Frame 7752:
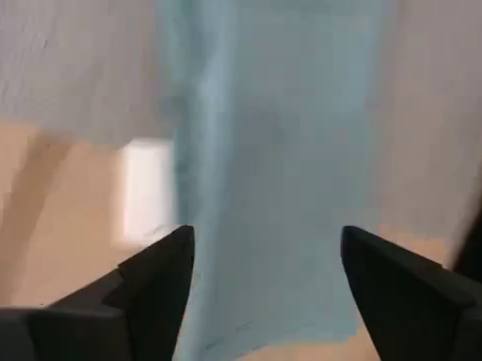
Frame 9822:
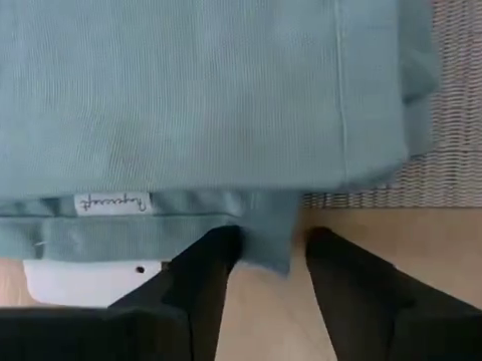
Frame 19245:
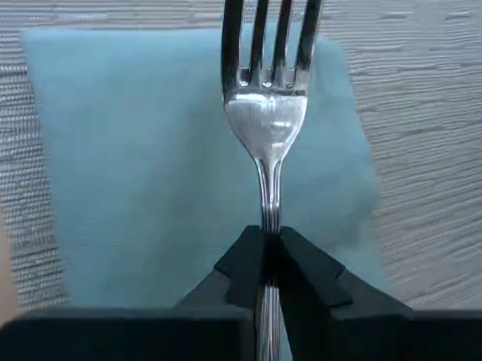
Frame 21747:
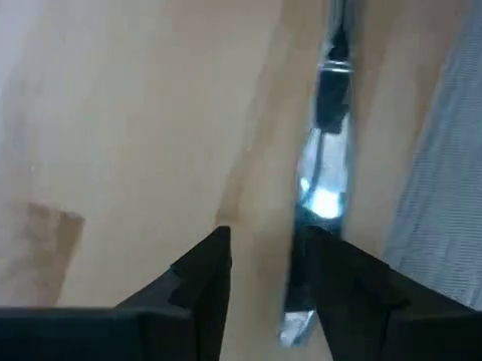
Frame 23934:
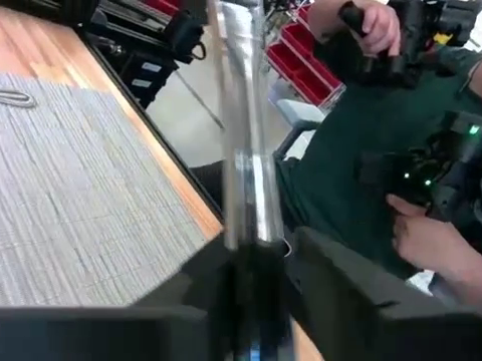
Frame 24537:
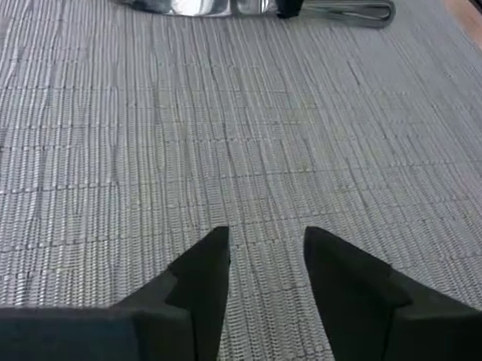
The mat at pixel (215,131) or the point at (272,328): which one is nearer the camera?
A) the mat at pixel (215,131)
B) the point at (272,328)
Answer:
B
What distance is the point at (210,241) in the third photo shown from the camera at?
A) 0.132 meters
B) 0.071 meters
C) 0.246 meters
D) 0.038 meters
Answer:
A
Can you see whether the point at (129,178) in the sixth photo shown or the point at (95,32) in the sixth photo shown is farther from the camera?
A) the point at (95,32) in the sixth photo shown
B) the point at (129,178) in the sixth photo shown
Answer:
A
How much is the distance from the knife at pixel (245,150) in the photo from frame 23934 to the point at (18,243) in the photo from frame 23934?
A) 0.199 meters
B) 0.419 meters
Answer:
A
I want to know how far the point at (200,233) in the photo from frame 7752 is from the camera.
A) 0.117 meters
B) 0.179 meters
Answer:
B
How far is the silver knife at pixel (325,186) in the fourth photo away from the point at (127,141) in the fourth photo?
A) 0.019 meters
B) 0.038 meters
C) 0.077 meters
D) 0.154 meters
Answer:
C
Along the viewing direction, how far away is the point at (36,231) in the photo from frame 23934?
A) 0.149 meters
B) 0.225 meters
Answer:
B
